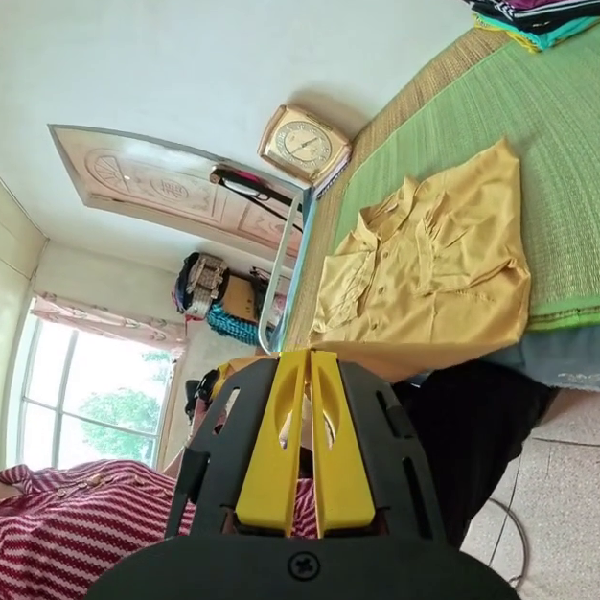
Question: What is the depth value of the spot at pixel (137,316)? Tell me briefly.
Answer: Maybe 2.63 meters.

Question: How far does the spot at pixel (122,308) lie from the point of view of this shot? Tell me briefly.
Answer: Maybe 2.62 meters.

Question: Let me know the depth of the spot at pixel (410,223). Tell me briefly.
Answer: 0.59 meters.

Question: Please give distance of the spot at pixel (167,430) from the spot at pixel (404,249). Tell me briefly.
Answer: Looks like 2.98 meters.

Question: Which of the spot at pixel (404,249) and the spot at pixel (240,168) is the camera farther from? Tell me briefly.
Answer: The spot at pixel (240,168) is the more distant one.

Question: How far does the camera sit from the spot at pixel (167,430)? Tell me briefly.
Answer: It's 2.50 meters away.

